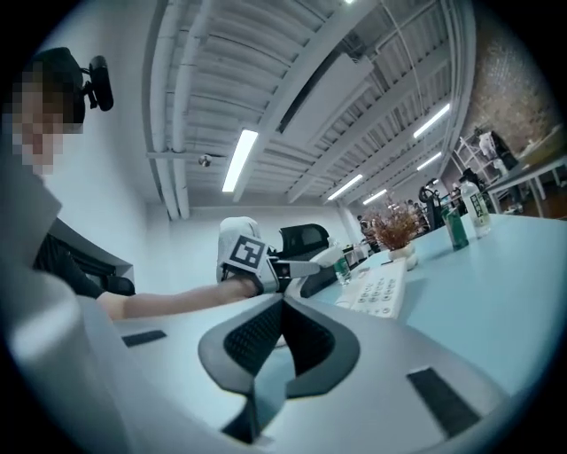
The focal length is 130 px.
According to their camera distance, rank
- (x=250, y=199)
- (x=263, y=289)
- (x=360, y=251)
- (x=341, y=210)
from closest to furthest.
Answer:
(x=263, y=289)
(x=250, y=199)
(x=360, y=251)
(x=341, y=210)

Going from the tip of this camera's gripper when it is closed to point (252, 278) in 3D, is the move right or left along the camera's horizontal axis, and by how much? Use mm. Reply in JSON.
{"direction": "left", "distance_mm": 45}

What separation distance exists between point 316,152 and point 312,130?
90.5 cm

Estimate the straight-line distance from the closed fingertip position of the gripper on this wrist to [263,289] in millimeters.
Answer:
115

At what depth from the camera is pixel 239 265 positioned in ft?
0.69

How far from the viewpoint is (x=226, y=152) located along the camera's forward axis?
2039 mm

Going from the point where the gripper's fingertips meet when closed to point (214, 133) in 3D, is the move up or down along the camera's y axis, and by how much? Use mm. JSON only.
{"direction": "up", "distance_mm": 1463}

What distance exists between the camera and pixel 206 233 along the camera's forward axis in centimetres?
246.4

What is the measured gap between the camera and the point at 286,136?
6.029 ft

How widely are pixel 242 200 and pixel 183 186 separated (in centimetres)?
149.3

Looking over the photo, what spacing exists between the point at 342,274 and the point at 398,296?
369 mm

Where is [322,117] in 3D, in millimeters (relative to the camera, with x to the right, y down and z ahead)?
(576, -1634, 1641)

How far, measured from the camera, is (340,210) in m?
4.51

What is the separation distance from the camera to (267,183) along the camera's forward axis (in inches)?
124.60

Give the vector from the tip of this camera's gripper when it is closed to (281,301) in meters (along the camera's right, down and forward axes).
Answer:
(0.005, 0.006, -0.008)

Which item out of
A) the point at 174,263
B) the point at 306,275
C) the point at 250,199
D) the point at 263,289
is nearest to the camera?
the point at 263,289

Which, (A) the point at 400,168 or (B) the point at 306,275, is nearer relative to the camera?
(B) the point at 306,275

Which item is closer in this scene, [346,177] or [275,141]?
[275,141]

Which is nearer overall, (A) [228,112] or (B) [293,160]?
(A) [228,112]

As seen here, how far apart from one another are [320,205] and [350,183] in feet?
4.18

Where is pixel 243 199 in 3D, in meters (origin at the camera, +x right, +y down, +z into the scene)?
(-0.975, -0.662, 3.121)

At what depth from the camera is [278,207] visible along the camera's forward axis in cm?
353.6

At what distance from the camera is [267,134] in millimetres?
1678

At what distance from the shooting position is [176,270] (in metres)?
1.95

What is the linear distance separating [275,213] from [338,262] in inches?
115.74

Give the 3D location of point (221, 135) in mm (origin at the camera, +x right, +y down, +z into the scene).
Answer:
(-965, -1409, 1723)

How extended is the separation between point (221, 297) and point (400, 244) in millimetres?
515
